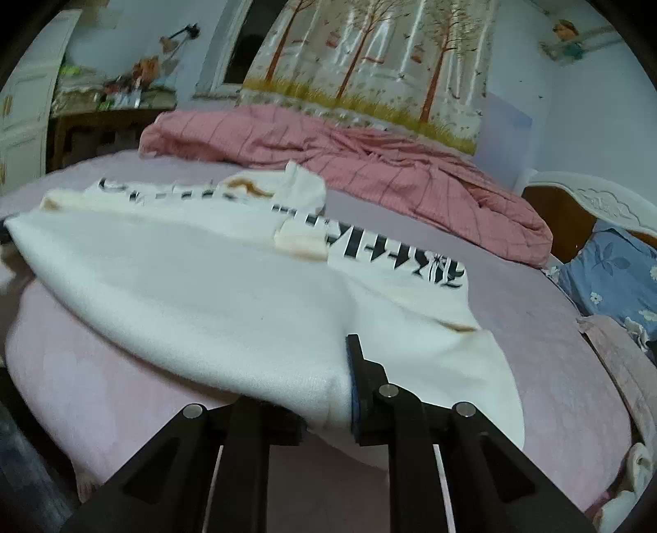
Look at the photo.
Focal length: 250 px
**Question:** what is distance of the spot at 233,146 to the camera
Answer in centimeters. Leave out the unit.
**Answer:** 70

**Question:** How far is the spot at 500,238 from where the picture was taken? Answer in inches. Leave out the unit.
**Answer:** 27

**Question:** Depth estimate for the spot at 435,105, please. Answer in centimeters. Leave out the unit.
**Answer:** 104

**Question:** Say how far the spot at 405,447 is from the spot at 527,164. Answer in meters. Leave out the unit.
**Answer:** 1.82

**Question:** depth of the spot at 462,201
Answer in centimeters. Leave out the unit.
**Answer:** 72

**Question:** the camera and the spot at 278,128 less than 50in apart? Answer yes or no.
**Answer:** Yes

